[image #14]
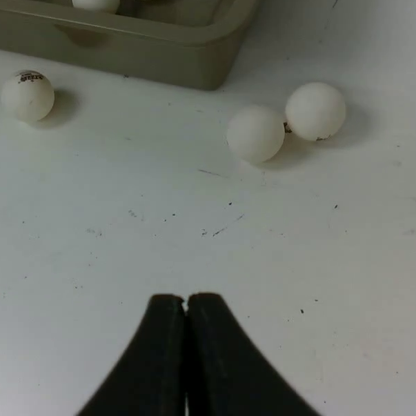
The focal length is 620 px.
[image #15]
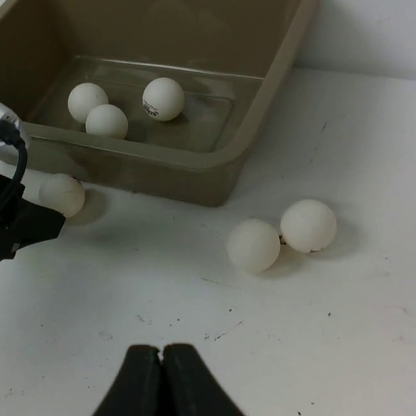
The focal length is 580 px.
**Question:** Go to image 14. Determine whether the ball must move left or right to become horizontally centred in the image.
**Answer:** left

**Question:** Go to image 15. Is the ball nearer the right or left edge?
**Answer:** right

